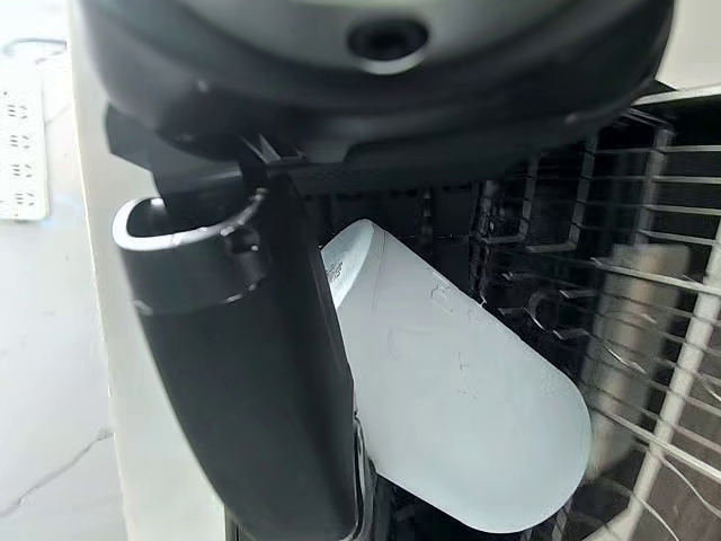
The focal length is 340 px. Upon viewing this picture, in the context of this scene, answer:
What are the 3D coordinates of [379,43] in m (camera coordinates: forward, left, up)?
(0.041, -0.003, 0.029)

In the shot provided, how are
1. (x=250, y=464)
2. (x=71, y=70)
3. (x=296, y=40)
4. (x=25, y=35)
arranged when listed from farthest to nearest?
(x=25, y=35)
(x=71, y=70)
(x=250, y=464)
(x=296, y=40)

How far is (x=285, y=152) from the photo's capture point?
0.177 feet

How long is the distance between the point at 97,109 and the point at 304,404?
10.8 cm

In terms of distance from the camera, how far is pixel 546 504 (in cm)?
13.1

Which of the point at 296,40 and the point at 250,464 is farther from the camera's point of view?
the point at 250,464

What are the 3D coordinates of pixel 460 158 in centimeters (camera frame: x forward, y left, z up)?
(6.1, -1.8, 2.2)

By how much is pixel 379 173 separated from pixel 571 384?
11.3 centimetres

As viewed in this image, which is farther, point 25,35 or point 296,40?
point 25,35

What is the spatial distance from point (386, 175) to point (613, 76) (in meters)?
0.065

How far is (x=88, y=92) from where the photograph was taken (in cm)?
10.1

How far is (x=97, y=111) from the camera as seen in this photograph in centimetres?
10.2

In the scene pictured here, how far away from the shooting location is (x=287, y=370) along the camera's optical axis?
0.201 feet

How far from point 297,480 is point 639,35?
0.304 ft

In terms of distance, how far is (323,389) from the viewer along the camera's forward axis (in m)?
0.069

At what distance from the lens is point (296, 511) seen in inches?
2.95

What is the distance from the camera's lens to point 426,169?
0.086 meters

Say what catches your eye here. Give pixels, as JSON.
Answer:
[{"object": "cup", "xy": [452, 393]}]
